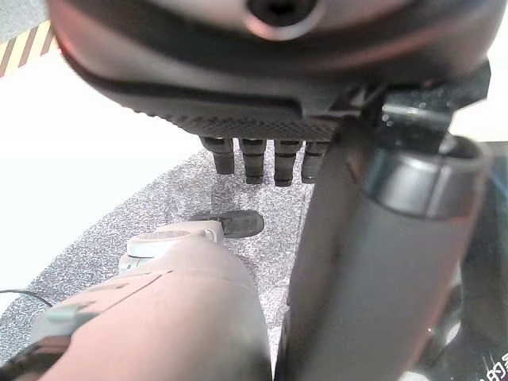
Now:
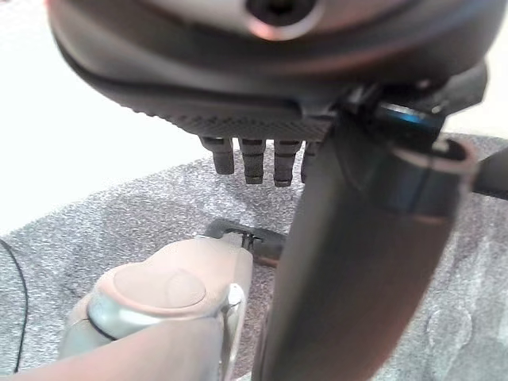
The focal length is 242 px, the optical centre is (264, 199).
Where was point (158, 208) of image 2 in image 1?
[142, 223]
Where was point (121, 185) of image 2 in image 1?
[105, 215]
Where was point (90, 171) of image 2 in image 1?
[76, 212]
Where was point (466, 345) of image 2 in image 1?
hidden
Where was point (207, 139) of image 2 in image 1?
on the gripper
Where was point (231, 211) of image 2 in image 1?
[201, 206]
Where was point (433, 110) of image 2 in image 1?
on the gripper
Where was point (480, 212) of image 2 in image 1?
hidden
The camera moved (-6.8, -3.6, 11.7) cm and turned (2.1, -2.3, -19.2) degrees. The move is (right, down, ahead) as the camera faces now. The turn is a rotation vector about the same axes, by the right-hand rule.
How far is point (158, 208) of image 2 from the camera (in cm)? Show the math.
Match in image 1: (142, 223)
Lens distortion: small
Without the rotation = (142, 223) rotated by (-2.1, 2.3, 19.2) degrees = (151, 192)
Shift in y = 192 - 208 = -16 px
Pixels from centre = 192 - 199 = -7 px
Depth = (focal length × move down - pixels from centre × move ahead) / shift = (242 × (-3.6) - (-7) × 11.7) / (-16) = (-871.2 - (-81.9)) / (-16) = -789.3 / (-16) = 49.3 cm
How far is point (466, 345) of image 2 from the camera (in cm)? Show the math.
Match in image 1: hidden, so can't triangulate
Depth ≈ 53.9 cm
